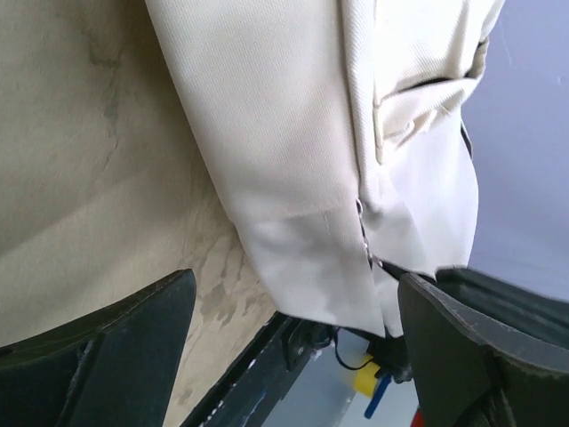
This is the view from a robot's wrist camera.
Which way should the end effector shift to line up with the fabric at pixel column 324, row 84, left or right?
The answer is right.
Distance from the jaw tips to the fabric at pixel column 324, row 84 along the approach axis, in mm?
Something like 43 mm.
